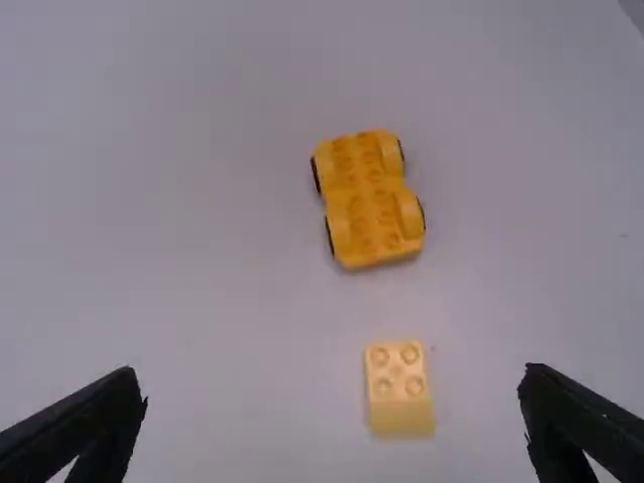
- What's the grasp width for the block in millimetres?
- Probably around 33 mm.
- Determine the length of the block. Report lengths in millimetres.
- I'd say 50 mm.
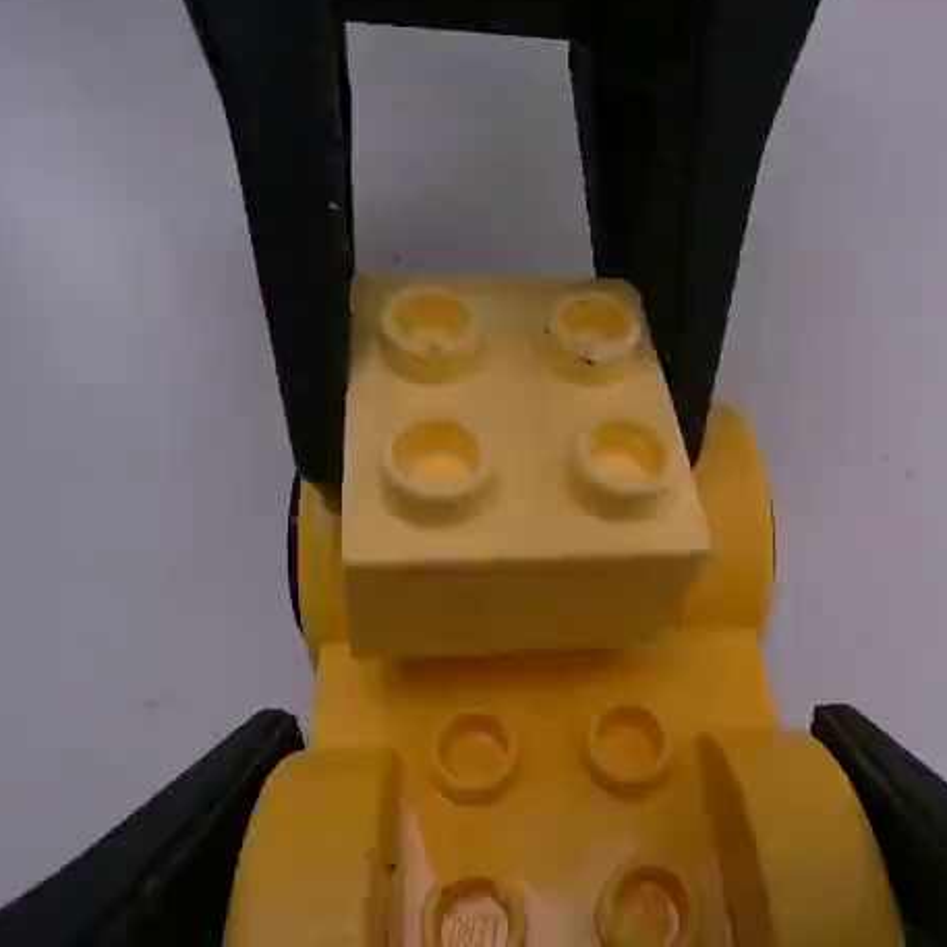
- What's the grasp width for the pale block in millimetres?
- Probably around 33 mm.
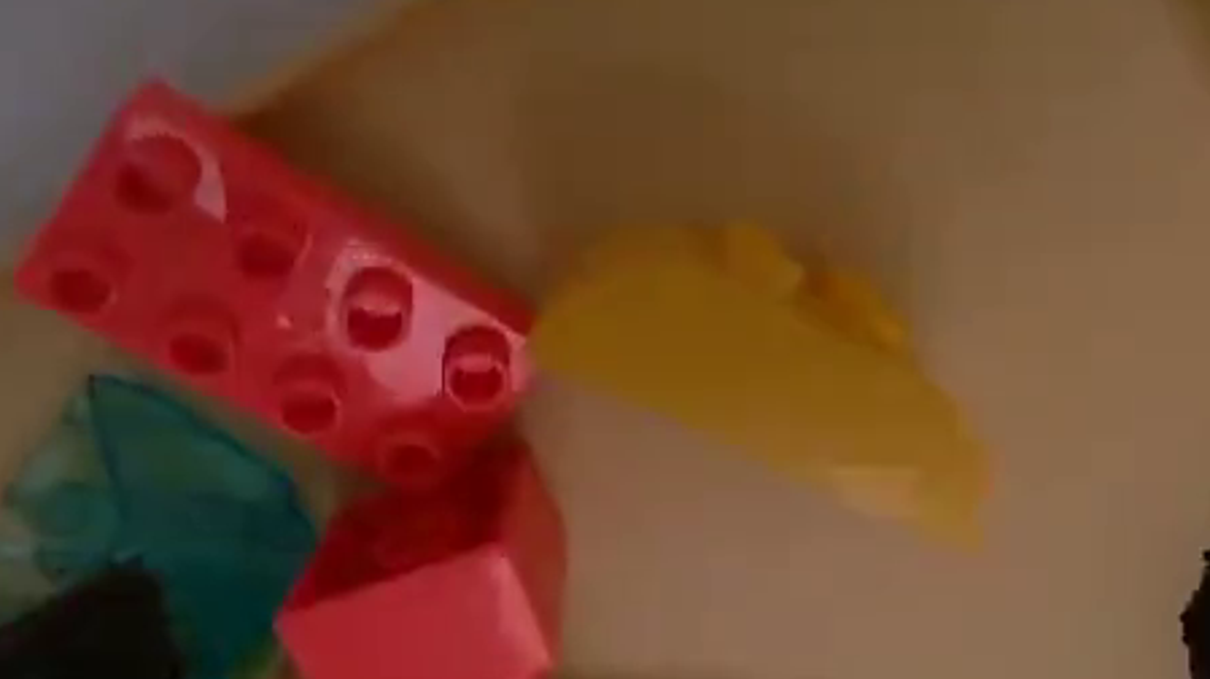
- What's the grasp width for the curved yellow block in millimetres?
- Probably around 29 mm.
